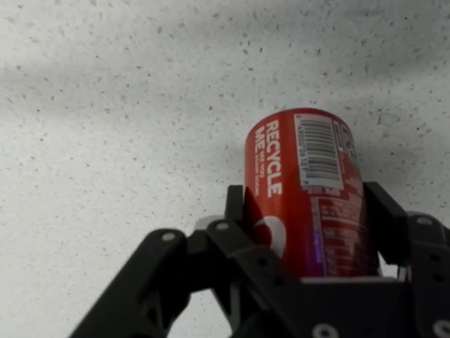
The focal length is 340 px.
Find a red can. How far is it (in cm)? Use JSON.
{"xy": [304, 187], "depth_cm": 13.9}
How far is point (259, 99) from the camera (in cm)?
20.0
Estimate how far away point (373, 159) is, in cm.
21.9
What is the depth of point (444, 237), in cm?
11.3
